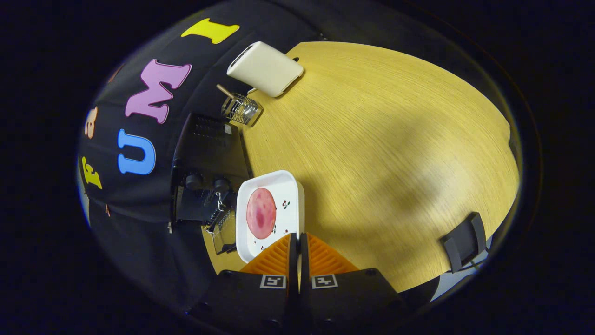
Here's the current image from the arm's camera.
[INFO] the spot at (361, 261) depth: 16.1 centimetres
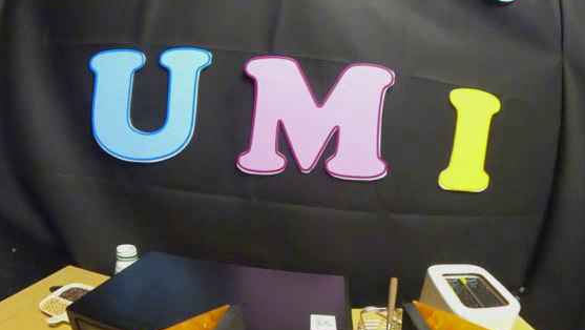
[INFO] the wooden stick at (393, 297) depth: 55.7 centimetres
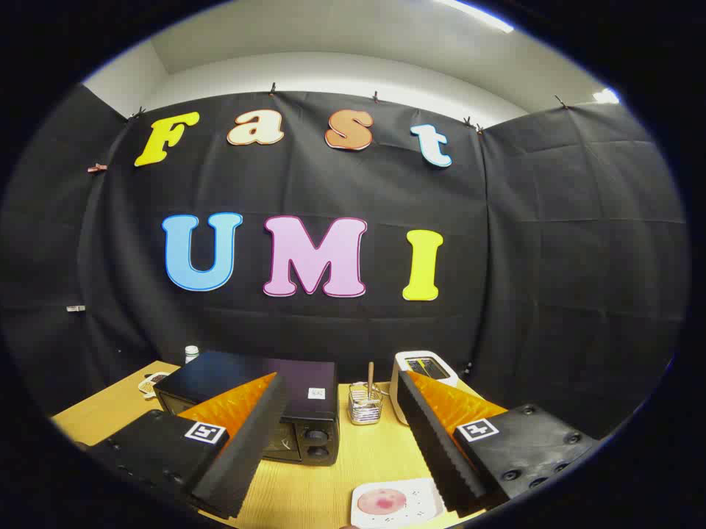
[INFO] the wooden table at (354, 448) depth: 37.2 centimetres
